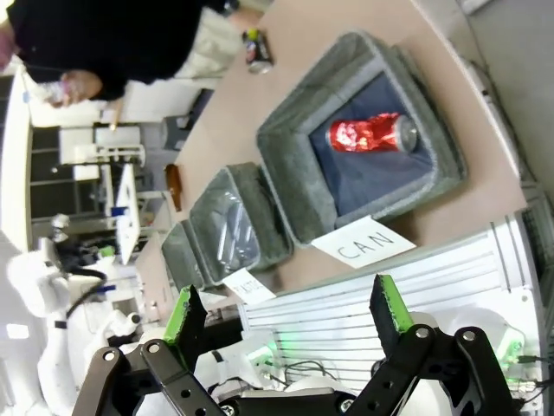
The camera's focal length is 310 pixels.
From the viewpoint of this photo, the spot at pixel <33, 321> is 3408 millimetres away.
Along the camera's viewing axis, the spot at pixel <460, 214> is 359 millimetres out.
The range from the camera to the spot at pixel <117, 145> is 4102 millimetres.
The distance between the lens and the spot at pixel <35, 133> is 3989 millimetres.
